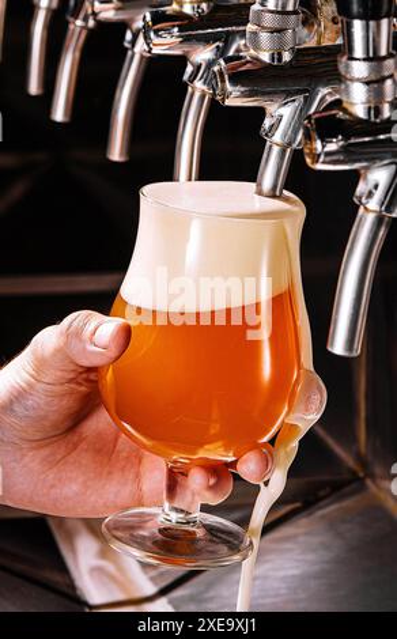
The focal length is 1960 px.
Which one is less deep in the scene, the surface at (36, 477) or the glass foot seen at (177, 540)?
glass foot seen at (177, 540)

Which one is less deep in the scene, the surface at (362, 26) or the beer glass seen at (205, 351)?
surface at (362, 26)

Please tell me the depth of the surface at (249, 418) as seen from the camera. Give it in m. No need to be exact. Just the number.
0.83

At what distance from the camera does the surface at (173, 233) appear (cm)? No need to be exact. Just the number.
83

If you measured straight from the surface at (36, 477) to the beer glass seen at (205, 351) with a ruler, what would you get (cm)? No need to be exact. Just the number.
26

